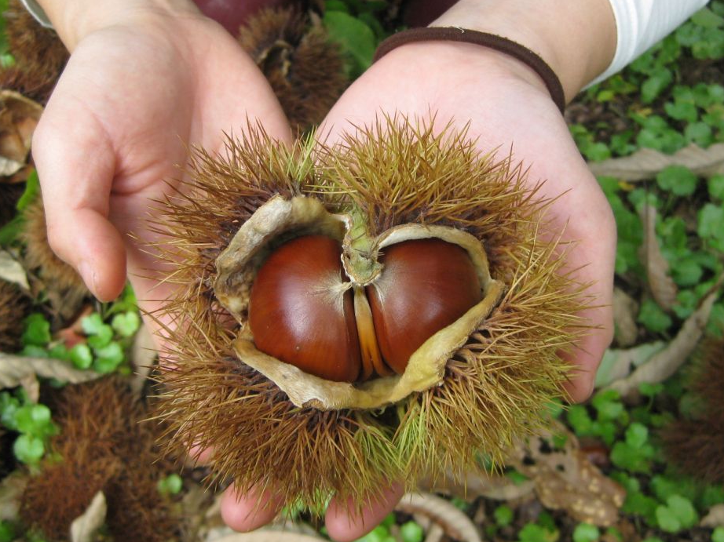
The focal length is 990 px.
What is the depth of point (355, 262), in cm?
28.7
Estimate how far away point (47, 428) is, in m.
0.395
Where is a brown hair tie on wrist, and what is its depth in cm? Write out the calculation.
Location: (481, 42)
Opposite edges: (390, 34), (562, 85)
Span in pixels = √((562 − 390)² + (85 − 34)²) = 179 px
Real span ≈ 6.3 cm
Depth = focal length × real span ÷ span in pixels = 990 × 6.3 ÷ 179 = 34.8 cm
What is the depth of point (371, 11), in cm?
51.5
